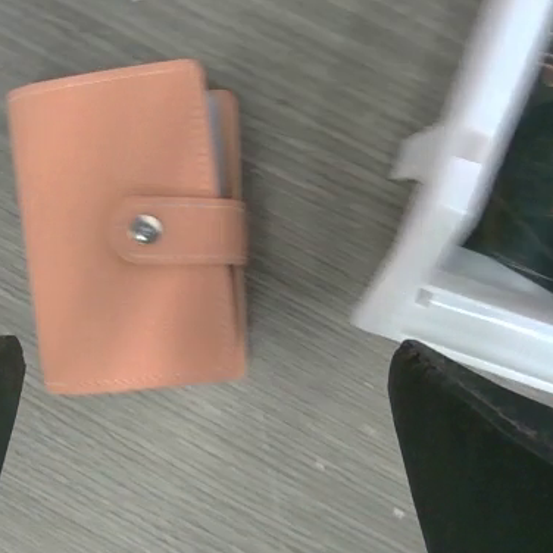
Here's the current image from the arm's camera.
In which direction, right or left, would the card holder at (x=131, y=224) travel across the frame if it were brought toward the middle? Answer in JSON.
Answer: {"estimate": "right"}
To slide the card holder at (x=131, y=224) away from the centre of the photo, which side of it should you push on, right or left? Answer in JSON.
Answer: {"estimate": "right"}
